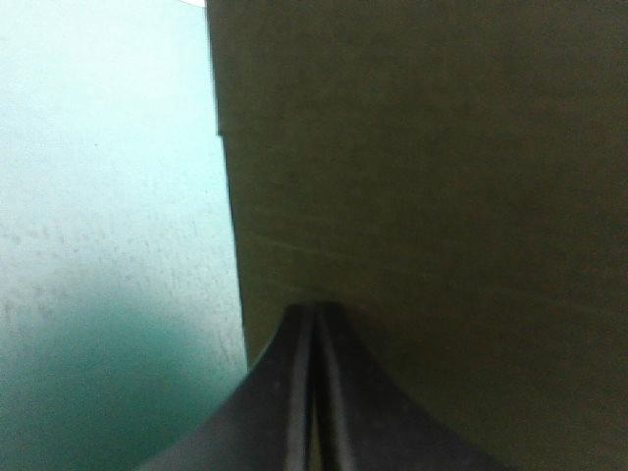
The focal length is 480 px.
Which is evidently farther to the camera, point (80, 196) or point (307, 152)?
point (80, 196)

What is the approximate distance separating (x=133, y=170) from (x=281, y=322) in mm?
344

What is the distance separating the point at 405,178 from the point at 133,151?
1.205 feet

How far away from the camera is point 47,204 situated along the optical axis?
0.348 m

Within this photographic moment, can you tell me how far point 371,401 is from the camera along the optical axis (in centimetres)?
7.5

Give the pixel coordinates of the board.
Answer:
(422, 176)

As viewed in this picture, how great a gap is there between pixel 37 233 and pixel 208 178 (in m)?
0.166

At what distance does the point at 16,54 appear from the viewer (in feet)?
1.269

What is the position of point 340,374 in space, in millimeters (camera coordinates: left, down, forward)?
(-5, 28, 84)

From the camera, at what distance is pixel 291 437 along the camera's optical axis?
0.065 meters

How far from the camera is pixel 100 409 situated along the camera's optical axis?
0.310m

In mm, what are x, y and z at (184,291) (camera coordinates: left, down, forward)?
(101, 65, 392)

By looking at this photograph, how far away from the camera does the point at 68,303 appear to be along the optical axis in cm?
32.7

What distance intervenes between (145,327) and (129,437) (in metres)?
0.073

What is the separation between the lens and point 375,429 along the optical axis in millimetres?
67

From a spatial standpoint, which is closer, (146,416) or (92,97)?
(146,416)

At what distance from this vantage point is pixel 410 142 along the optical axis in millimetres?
98

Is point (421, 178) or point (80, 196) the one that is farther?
point (80, 196)
